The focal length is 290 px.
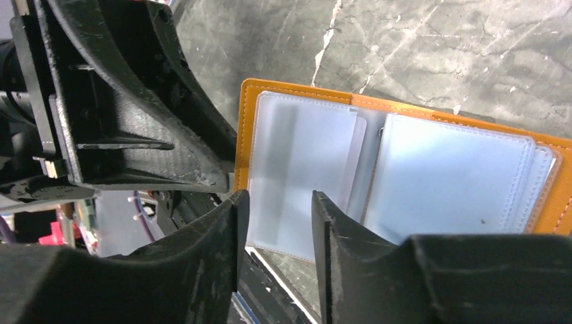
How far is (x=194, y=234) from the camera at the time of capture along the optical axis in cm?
8.9

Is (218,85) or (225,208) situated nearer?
(225,208)

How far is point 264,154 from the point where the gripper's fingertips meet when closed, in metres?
0.025

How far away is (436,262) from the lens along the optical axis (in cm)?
3.3

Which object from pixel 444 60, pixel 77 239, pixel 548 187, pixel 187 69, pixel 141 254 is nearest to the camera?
pixel 141 254

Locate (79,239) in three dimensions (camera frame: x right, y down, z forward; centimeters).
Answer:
(-83.9, 31.4, 114.5)

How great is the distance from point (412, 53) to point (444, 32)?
0.016 metres

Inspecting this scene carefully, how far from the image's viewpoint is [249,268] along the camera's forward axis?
0.265m

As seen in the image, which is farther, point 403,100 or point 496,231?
point 403,100

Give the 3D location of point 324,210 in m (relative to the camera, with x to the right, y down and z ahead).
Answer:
(0.012, 0.019, 0.110)

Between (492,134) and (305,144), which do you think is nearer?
(492,134)

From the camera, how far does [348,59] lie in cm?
16.4

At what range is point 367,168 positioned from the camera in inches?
5.79

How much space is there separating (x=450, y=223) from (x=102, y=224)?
784 mm

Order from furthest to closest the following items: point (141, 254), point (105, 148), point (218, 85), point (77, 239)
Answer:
point (77, 239) > point (218, 85) > point (105, 148) > point (141, 254)

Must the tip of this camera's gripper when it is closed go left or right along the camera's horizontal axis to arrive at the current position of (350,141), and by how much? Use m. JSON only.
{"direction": "right", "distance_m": 0.035}

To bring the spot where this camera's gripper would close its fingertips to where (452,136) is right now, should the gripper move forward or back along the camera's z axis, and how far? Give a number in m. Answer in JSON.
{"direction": "back", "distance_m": 0.031}

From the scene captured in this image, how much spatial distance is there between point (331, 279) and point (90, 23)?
156 millimetres

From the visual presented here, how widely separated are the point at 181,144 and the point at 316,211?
77 millimetres

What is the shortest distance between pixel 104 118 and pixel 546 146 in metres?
0.200

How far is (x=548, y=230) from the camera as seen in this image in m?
0.108

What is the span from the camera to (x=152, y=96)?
14.8cm

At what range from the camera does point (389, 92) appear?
0.492ft

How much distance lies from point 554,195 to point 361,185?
0.245ft

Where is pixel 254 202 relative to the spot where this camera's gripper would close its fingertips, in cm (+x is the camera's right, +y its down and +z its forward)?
(-1.5, 0.5, 1.8)

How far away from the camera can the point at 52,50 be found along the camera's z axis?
0.133 metres

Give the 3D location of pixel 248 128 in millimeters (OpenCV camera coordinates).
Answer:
(-23, -17, 159)
